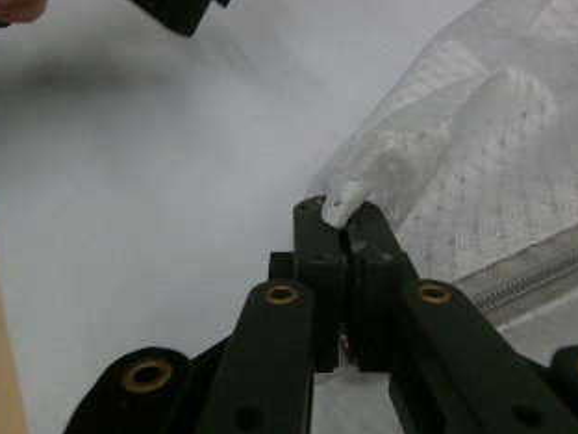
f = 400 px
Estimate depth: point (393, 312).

7.8cm.

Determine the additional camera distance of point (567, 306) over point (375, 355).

6.2cm.

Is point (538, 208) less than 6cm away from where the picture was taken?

No.

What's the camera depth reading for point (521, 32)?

20.2cm.

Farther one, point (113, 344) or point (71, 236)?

Point (71, 236).

